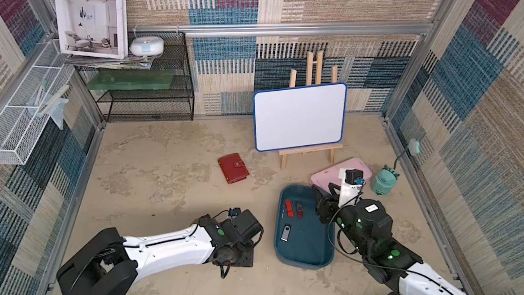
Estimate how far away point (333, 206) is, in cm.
70.7
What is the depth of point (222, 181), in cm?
104.3
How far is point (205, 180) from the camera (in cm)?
105.2
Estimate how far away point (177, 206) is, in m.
0.988
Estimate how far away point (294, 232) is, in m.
0.917
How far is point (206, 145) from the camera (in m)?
1.144
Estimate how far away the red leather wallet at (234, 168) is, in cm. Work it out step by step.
Edge pixels: (227, 154), (241, 182)
Actual size ≈ 11.6 cm
Size in pixels = sqrt((241 - 227)^2 + (182 - 154)^2) = 31 px
Focal length ≈ 300 px
Distance = focal length * actual size / size in pixels = 300 * 11.6 / 31 = 112.3 cm
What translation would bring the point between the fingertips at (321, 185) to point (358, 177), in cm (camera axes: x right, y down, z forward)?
4.5, -3.6, -13.1
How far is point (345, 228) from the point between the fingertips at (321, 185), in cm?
14.9
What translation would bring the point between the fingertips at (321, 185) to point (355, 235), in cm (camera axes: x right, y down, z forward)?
2.9, 8.9, -15.2
